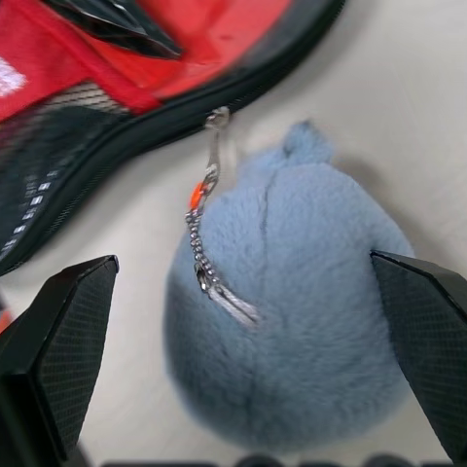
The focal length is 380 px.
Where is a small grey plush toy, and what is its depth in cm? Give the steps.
Location: (301, 375)
Opposite edges: (203, 210), (380, 420)
Size in pixels = √((380 − 203)² + (420 − 210)²) = 275 px
Actual size ≈ 6.6 cm
Distance = focal length × actual size / size in pixels = 380 × 6.6 / 275 = 9.1 cm
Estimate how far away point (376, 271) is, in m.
0.10
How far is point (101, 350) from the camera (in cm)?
9.1
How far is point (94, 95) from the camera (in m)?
0.17
